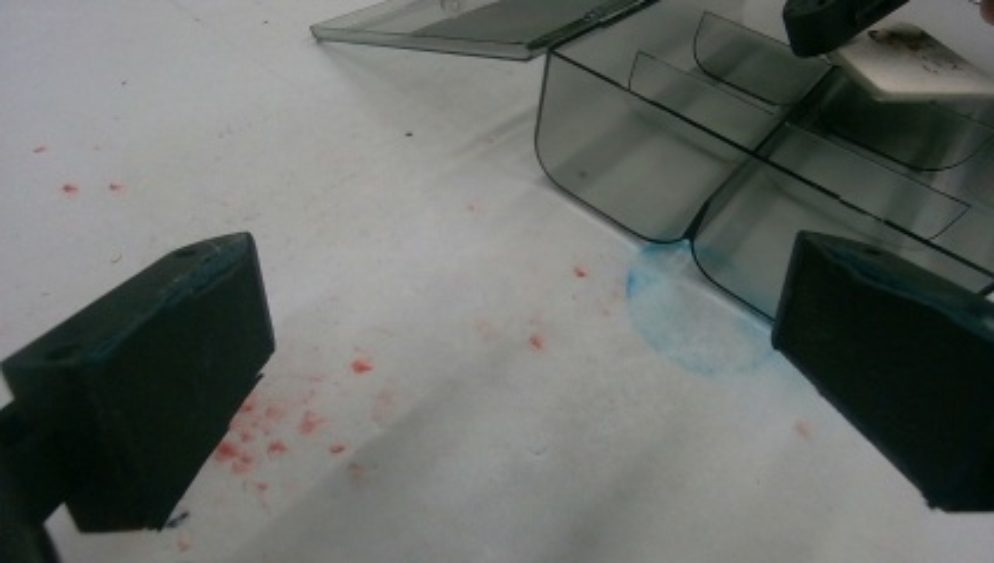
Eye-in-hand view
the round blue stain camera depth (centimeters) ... 14.8
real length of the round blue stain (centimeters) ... 4.5
